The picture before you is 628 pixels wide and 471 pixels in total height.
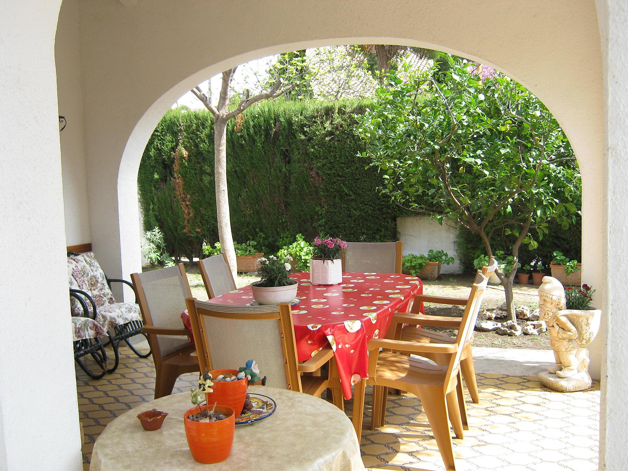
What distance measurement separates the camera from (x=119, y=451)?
4.89 ft

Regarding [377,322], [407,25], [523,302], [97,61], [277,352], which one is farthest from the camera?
[523,302]

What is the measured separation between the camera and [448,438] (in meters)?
2.64

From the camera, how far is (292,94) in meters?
12.4

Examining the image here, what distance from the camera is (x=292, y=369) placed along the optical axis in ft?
7.77

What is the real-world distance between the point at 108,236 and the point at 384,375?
3.43 metres

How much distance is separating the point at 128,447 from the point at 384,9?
3.86 metres

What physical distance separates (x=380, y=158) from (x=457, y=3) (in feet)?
6.11

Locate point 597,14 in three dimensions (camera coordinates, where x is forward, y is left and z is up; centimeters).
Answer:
(179, -95, 74)

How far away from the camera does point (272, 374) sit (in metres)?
2.41

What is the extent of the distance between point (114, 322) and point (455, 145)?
330cm

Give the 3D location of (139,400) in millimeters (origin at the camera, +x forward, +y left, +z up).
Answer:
(3797, 1240, -1172)

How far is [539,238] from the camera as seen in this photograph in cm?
753

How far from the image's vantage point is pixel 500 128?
4.60 meters

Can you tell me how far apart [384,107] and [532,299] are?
10.8 feet

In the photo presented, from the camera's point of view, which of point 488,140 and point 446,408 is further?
point 488,140

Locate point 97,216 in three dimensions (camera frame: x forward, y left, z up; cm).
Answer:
(520, 210, 19)

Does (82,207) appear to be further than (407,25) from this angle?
Yes

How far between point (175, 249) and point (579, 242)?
6.82m

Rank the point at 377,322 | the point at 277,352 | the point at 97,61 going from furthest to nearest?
1. the point at 97,61
2. the point at 377,322
3. the point at 277,352

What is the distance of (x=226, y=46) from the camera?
4.65 metres

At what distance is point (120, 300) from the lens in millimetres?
5211

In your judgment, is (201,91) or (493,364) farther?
(201,91)
